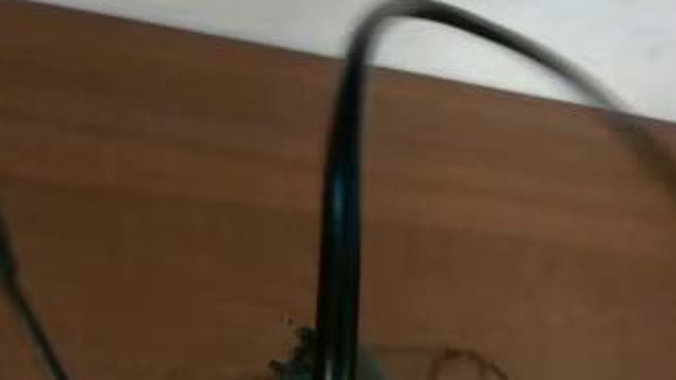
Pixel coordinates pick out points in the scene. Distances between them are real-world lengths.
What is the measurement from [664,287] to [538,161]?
0.529 ft

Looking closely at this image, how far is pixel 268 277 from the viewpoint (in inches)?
19.95

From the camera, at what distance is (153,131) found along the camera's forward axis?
0.52 meters

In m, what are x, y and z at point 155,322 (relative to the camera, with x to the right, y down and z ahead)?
(-0.128, 0.092, 0.472)

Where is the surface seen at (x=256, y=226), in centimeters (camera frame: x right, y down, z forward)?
(-6.3, 2.8, 51.9)

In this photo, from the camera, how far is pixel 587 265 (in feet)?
1.95

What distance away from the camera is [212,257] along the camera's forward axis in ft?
1.64

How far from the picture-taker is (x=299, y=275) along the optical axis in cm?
51.4

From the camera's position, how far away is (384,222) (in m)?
0.55

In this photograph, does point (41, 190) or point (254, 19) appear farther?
point (254, 19)

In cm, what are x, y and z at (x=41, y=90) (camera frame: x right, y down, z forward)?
(-23.0, -7.8, 51.0)

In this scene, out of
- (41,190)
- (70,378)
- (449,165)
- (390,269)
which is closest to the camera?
(70,378)

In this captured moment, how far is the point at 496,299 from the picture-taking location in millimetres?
554

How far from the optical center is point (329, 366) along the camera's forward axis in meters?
0.08

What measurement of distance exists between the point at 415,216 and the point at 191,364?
21.5 cm

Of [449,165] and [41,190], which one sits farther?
[449,165]

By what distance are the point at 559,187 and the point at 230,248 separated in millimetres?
313

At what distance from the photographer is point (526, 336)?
55.0 cm

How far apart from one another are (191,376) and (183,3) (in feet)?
0.96

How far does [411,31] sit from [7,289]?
1.208 ft

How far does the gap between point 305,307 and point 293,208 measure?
8.0 cm

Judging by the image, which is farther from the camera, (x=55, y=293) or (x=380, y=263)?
(x=380, y=263)

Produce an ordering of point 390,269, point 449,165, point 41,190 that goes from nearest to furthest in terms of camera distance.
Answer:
point 41,190, point 390,269, point 449,165
